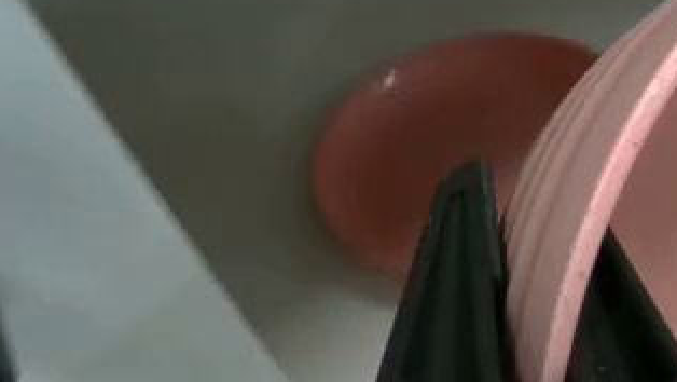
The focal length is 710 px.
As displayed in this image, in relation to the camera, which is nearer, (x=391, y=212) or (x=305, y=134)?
(x=391, y=212)

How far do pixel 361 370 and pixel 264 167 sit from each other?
160 mm

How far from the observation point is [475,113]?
401 mm

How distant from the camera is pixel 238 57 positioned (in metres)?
0.529

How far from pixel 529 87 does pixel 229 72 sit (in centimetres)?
21.9

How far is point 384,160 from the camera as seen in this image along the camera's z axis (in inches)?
15.51

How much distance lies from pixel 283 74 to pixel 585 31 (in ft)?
0.668

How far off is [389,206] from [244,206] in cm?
8.9

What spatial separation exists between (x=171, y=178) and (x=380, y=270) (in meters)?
0.160

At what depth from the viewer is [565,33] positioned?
0.450 metres

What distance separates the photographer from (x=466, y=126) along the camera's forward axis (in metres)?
0.398

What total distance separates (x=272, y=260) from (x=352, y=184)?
0.057 metres

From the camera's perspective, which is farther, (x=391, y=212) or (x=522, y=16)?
(x=522, y=16)

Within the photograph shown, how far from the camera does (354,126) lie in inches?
16.17

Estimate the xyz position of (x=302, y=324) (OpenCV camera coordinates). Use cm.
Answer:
(-1.5, 6.2, 33.2)

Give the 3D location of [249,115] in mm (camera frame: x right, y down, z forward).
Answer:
(-54, -47, 472)

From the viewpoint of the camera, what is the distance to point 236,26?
0.563 meters

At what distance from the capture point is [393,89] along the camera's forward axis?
41.1 centimetres

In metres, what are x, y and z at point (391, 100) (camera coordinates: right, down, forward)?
(0.032, -0.052, 0.411)

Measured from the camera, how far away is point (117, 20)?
2.008ft
